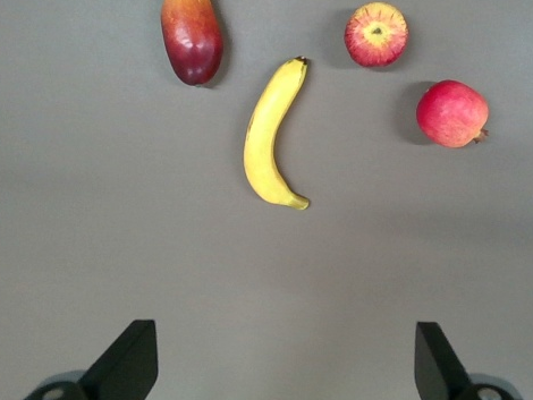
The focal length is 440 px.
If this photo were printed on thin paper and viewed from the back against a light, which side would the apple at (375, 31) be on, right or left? Left
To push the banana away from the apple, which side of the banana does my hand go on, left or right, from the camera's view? Right
